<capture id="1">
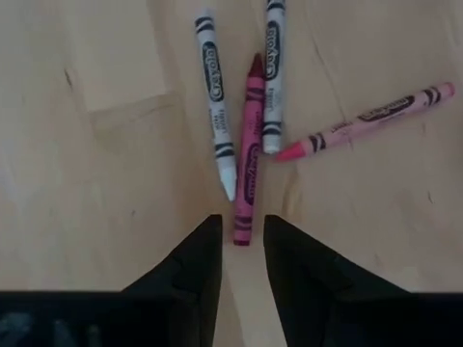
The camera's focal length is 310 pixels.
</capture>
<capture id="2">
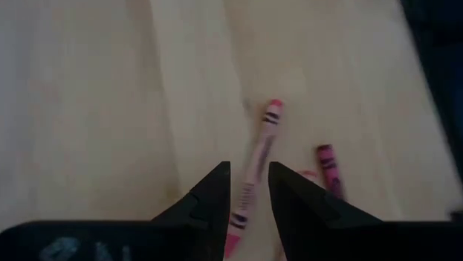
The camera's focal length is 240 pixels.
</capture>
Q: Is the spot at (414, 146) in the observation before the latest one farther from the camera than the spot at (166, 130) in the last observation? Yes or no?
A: yes
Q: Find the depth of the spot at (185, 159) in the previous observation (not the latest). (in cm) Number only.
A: 15.1
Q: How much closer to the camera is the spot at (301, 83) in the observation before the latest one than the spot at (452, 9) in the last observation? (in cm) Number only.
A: 4.9
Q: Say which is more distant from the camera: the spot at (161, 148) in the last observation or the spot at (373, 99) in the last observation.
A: spot at (373, 99) in the last observation
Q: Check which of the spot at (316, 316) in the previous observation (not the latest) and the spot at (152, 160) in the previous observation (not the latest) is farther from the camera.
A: spot at (152, 160) in the previous observation (not the latest)
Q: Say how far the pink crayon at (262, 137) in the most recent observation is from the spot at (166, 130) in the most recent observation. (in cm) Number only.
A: 5.6
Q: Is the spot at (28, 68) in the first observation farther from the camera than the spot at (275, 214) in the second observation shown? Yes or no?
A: yes
